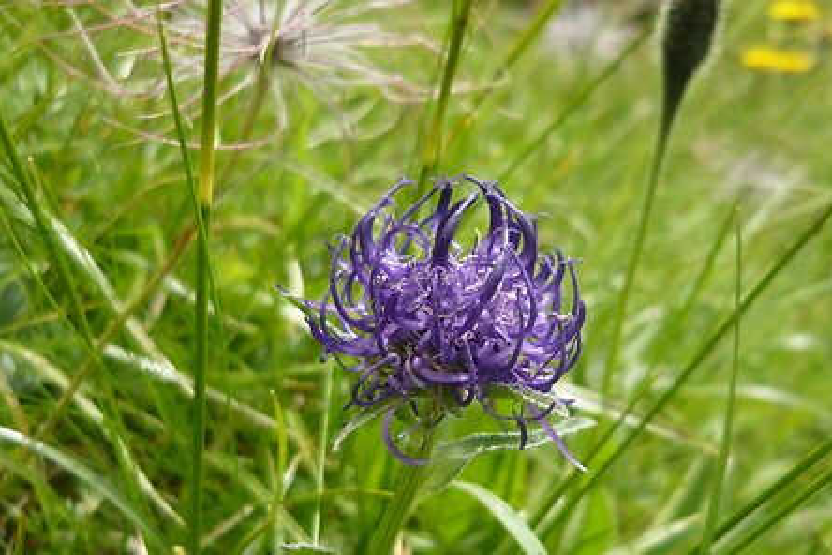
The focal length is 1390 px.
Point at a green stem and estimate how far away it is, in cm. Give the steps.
Location: (634, 252)
Edge pixels: (604, 394), (668, 117)
Apparent size = √((668 − 604)² + (394 − 117)²) = 284 px
Physical size ≈ 3.5 cm
Distance = focal length × physical size ÷ apparent size = 1390 × 3.5 ÷ 284 = 17.1 cm
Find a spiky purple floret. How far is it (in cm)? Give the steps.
Location: (448, 304)
Edge pixels: (298, 300), (579, 327)
Apparent size = √((579 − 298)² + (327 − 300)²) = 282 px
Physical size ≈ 2.3 cm
Distance = focal length × physical size ÷ apparent size = 1390 × 2.3 ÷ 282 = 11.3 cm
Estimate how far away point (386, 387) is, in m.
0.114
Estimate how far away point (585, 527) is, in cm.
18.3
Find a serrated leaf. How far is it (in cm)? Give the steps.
Location: (488, 443)
Edge pixels: (428, 469), (594, 420)
Apparent size = √((594 − 428)² + (469 − 420)²) = 173 px
Physical size ≈ 1.5 cm
Distance = focal length × physical size ÷ apparent size = 1390 × 1.5 ÷ 173 = 12.1 cm
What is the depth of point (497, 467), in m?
0.175
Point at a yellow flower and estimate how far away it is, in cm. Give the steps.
Location: (776, 60)
Edge pixels: (742, 57), (812, 64)
Apparent size = √((812 − 742)² + (64 − 57)²) = 70 px
Physical size ≈ 1.9 cm
Distance = focal length × physical size ÷ apparent size = 1390 × 1.9 ÷ 70 = 37.7 cm
